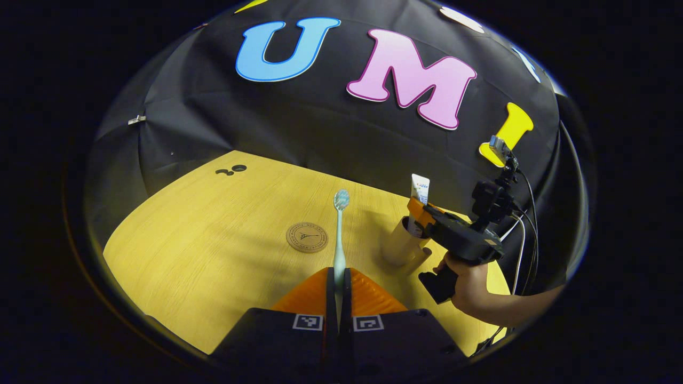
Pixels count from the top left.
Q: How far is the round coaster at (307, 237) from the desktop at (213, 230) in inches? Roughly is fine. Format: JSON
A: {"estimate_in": 8}
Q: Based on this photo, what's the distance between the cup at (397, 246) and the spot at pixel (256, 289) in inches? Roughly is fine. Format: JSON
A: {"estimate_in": 11}
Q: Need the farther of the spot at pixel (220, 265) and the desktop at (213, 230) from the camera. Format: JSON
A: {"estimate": "desktop at (213, 230)"}
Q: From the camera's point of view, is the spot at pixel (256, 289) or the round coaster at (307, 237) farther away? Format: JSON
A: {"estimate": "round coaster at (307, 237)"}
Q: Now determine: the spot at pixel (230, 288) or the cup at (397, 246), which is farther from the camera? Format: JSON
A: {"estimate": "cup at (397, 246)"}
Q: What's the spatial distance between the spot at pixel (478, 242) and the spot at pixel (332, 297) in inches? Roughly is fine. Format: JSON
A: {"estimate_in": 7}
